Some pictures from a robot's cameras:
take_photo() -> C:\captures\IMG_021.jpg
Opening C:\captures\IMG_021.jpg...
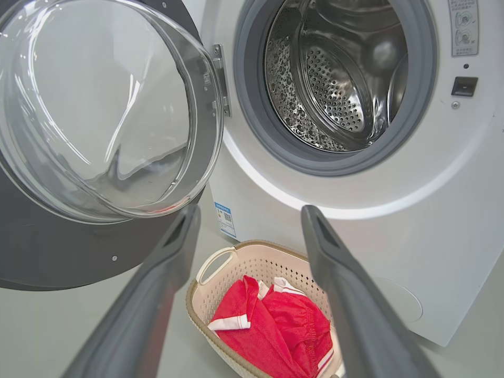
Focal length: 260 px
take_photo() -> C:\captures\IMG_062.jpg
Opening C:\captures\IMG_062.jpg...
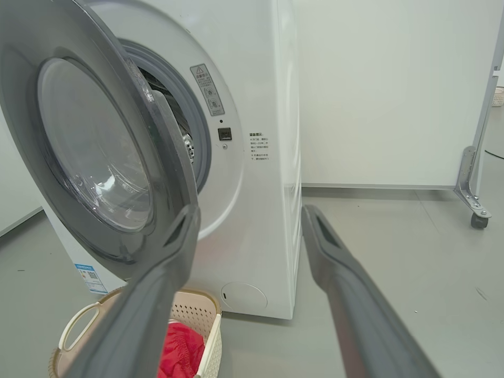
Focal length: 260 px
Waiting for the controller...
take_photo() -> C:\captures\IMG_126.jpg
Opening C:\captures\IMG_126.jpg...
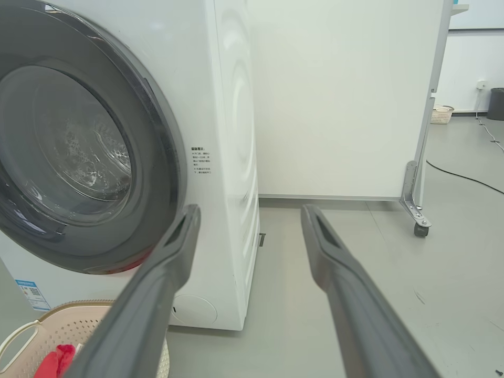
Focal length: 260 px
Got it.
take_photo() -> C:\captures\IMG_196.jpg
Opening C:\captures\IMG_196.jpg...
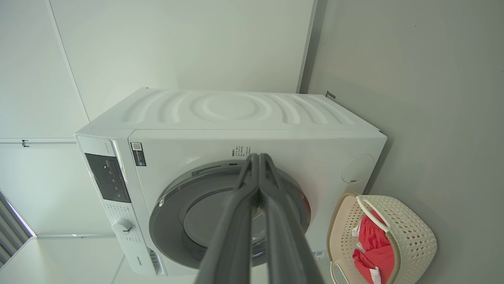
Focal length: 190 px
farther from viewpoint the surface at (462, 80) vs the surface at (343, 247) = The surface at (343, 247)
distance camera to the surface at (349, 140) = 468 mm
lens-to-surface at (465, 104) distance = 339 mm
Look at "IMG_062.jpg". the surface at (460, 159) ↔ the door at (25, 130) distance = 1223 mm
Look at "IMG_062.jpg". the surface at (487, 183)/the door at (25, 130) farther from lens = The surface at (487, 183)
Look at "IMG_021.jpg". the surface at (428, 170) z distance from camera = 359 mm
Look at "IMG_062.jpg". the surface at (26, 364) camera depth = 541 mm
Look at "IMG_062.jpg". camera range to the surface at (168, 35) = 393 mm
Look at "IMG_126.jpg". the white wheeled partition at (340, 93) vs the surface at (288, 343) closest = The surface at (288, 343)
